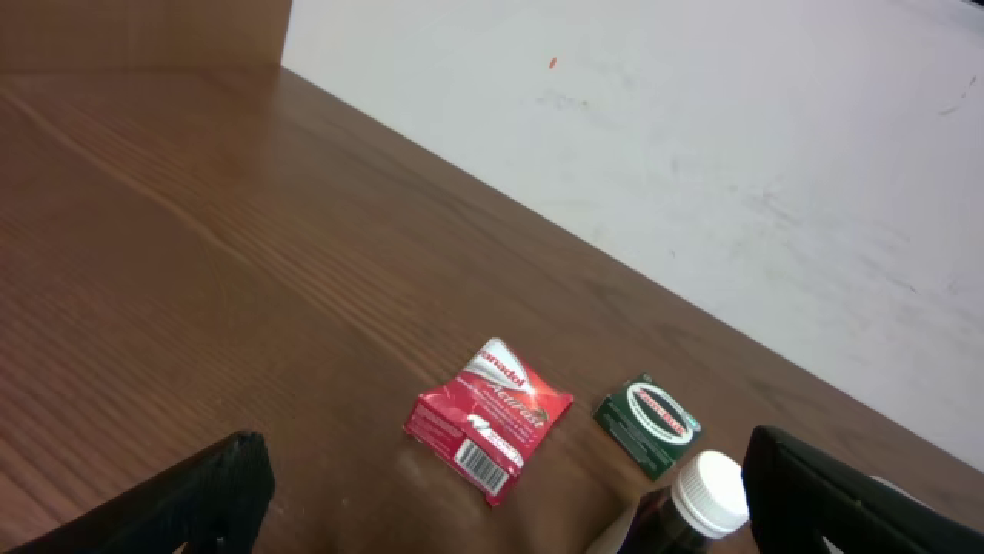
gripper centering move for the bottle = 8 centimeters to the right, 11 centimeters down
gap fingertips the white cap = 15 centimeters
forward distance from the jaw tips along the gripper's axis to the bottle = 7 centimeters
